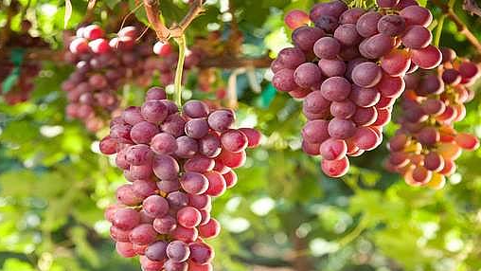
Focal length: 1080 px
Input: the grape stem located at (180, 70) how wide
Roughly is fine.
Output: Approx. 5mm.
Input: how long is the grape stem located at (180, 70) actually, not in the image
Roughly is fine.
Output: Approx. 61mm.
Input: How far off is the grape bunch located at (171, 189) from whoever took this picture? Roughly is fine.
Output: Approx. 892mm.
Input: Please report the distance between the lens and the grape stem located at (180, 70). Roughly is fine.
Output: Approx. 897mm.
